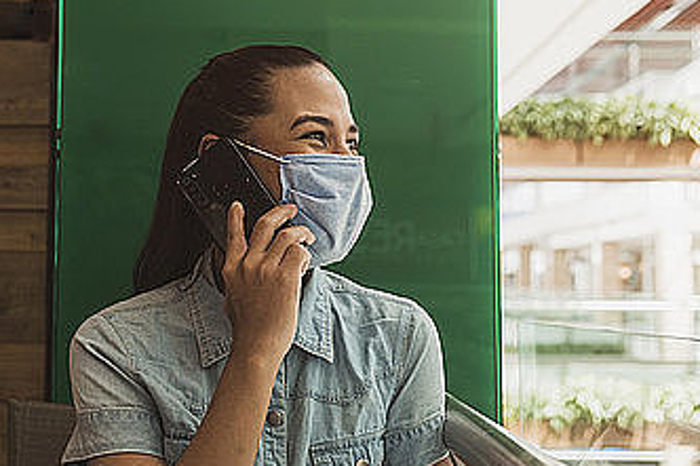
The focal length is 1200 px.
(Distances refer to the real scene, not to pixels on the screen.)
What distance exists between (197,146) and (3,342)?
1.00 m

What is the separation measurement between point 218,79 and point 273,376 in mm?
456

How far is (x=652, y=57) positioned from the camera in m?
9.10

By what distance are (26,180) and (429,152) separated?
85 cm

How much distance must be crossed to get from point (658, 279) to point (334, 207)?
9646 millimetres

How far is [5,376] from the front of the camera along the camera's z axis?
7.99ft

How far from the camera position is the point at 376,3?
2213mm

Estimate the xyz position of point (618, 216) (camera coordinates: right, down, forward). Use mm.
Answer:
(2381, -152, 10789)

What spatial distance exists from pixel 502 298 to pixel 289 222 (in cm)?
75

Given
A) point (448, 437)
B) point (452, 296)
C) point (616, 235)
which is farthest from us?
point (616, 235)

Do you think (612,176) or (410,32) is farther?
(612,176)

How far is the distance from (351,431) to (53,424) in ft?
1.77

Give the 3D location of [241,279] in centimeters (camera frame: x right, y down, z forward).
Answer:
(-13, 6, 145)

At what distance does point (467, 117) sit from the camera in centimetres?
221

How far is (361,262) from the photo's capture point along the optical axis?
2.17m

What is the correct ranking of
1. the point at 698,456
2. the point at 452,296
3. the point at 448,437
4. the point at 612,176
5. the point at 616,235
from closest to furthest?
the point at 448,437, the point at 452,296, the point at 698,456, the point at 612,176, the point at 616,235

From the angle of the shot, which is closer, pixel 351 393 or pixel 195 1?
pixel 351 393

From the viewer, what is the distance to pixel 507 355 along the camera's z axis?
2.26 m

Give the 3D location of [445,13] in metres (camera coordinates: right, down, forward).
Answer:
(0.18, -0.41, 2.22)

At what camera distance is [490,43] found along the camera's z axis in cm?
222

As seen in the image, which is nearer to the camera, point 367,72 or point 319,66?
point 319,66

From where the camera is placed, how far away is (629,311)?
7.81 m

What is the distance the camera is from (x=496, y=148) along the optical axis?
2201mm
